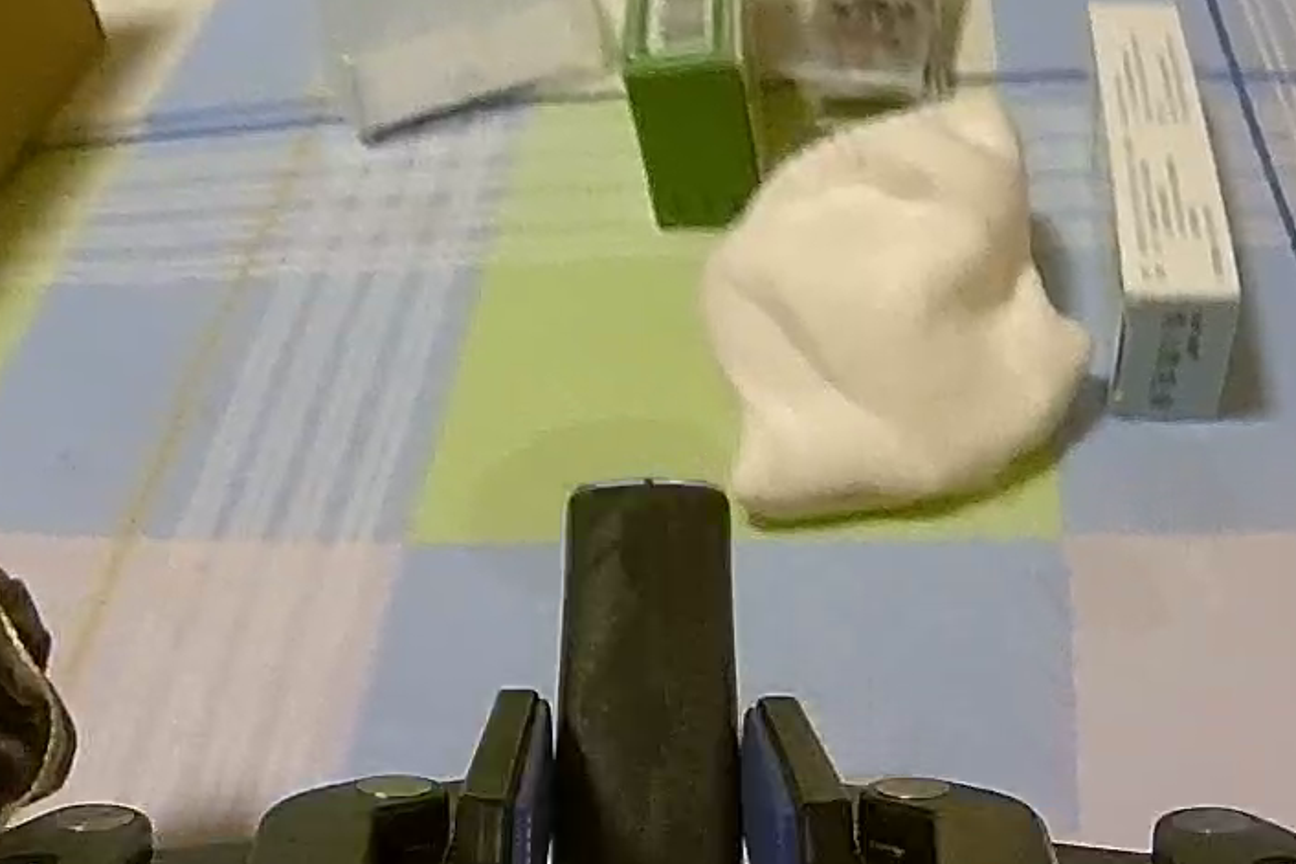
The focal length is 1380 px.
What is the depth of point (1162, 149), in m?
0.319
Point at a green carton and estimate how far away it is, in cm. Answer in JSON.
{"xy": [683, 44], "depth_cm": 34.7}
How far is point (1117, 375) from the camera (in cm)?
30.4
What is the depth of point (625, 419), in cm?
33.7
